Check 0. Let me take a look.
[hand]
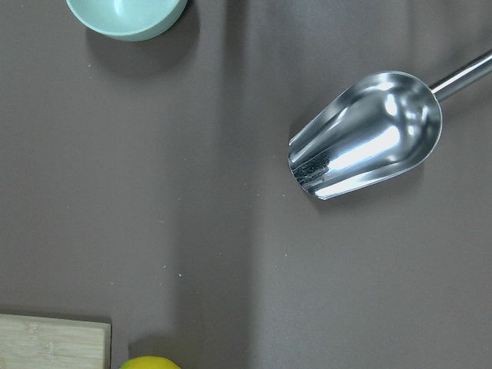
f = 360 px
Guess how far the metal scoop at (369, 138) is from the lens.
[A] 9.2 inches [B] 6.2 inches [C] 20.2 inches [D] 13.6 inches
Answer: D
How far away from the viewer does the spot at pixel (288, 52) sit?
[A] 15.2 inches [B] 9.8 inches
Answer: A
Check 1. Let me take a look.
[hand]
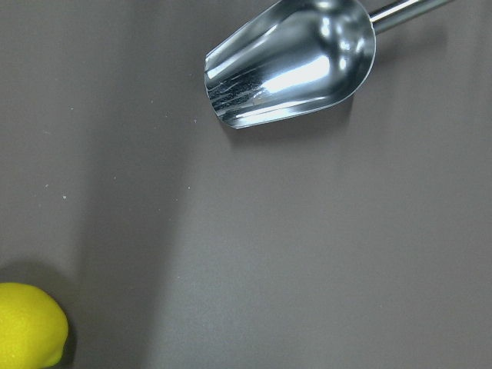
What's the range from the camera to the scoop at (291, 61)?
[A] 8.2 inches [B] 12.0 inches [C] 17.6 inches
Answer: B
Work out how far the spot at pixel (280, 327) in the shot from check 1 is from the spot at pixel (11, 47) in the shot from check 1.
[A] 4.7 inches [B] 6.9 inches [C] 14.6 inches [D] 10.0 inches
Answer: C
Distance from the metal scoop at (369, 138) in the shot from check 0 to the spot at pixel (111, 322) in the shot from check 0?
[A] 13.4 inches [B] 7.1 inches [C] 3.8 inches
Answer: A
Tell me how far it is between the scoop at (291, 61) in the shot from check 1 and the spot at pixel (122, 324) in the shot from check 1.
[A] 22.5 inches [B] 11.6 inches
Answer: B
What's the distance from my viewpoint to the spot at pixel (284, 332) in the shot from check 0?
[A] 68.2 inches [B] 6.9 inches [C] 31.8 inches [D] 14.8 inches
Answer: D
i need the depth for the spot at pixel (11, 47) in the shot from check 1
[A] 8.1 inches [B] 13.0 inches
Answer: B
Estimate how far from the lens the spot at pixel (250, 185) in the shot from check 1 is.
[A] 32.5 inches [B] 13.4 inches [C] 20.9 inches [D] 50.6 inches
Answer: B
